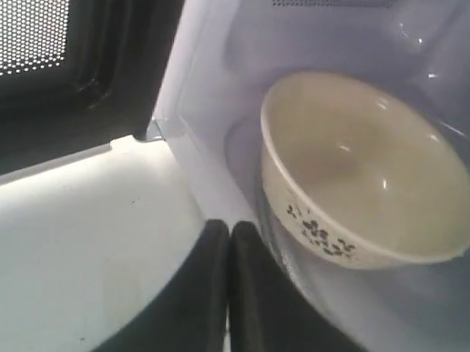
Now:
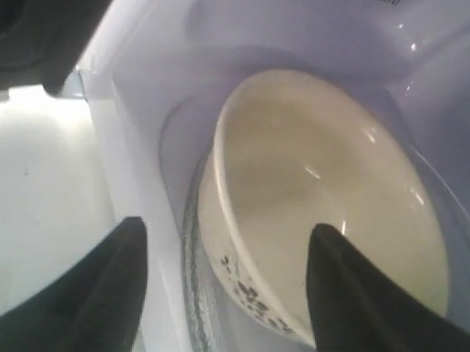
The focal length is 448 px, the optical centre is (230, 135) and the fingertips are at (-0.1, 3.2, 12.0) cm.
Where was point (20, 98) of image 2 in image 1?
[118, 147]
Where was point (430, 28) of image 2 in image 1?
[425, 20]
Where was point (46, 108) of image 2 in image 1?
[137, 152]
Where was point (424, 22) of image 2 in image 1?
[418, 16]
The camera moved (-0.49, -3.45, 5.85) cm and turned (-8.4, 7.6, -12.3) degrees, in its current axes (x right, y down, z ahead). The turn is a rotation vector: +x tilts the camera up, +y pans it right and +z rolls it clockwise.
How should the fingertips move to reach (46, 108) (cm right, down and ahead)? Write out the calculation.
Match in image 1: (137, 152)
Lens distortion: small
Corrected for the turn = (137, 152) rotated by (8.4, -7.6, 12.3) degrees = (78, 58)
Disparity in y = 58 - 108 = -50 px
Pixels from centre = 58 - 135 = -77 px
Depth = (focal length * move down - pixels from centre * move ahead) / disparity = (448 * (-3.45) - (-77) * 5.85) / (-50) = (-1545.6 - (-450.45)) / (-50) = -1095.15 / (-50) = 21.9 cm
Right of the camera = (x - centre x) * depth / focal length = (46 - 230) * 21.9 / 448 = -9.0 cm
Down from the camera = (y - centre y) * depth / focal length = (108 - 135) * 21.9 / 448 = -1.3 cm
Offset = (right, down, depth) - fingertips = (-9.0, -1.3, 21.9) - (-0.1, 3.2, 12.0) = (-8.9, -4.5, 9.9) cm
Between the fingers? no
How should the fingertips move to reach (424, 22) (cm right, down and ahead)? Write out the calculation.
Match in image 1: (418, 16)
Lens distortion: small
Corrected for the turn = (418, 16) rotated by (8.4, -7.6, 12.3) degrees = (386, -12)
Disparity in x = 386 - 424 = -38 px
Pixels from centre = 386 - 230 = 156 px
Depth = (focal length * move right - pixels from centre * move ahead) / disparity = (448 * (-0.49) - 156 * 5.85) / (-38) = (-219.52 - 912.6) / (-38) = -1132.12 / (-38) = 29.8 cm
Right of the camera = (x - centre x) * depth / focal length = (424 - 230) * 29.8 / 448 = 12.9 cm
Down from the camera = (y - centre y) * depth / focal length = (22 - 135) * 29.8 / 448 = -7.5 cm
Offset = (right, down, depth) - fingertips = (12.9, -7.5, 29.8) - (-0.1, 3.2, 12.0) = (13.0, -10.7, 17.8) cm
Between the fingers? no
